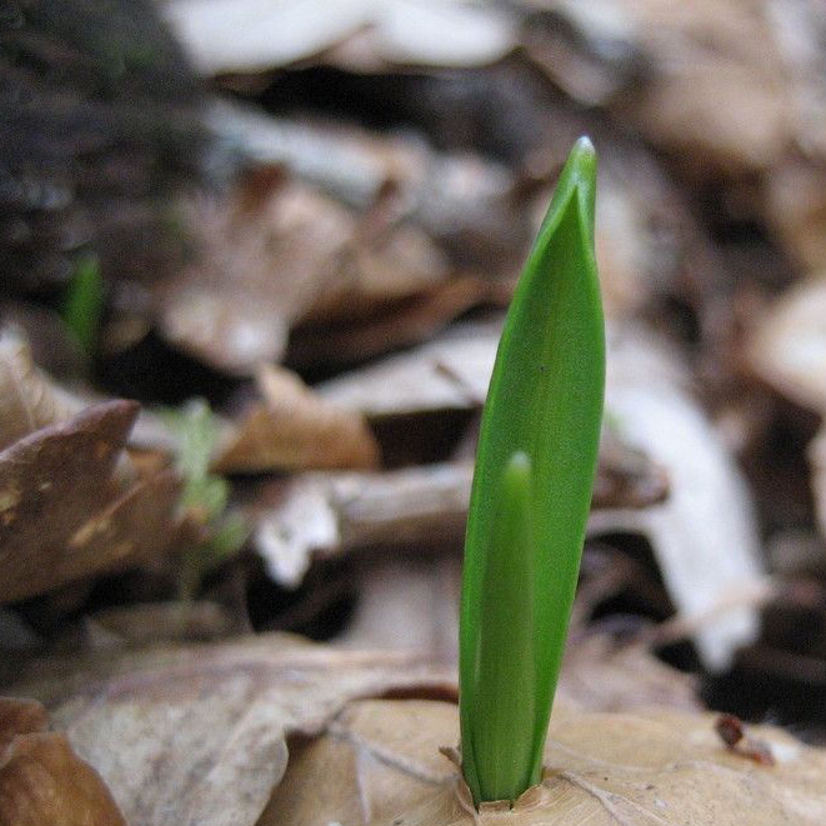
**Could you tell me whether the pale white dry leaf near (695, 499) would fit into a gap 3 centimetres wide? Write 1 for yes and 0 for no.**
1

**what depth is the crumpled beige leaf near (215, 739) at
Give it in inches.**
3.9 inches from the camera.

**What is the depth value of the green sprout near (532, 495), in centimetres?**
8.7 centimetres, roughly.

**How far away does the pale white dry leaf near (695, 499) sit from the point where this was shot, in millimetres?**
The depth is 152 millimetres.

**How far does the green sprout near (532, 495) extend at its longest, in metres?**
About 0.047 metres.

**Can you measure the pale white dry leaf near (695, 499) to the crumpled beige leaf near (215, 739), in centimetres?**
roughly 7.0 centimetres

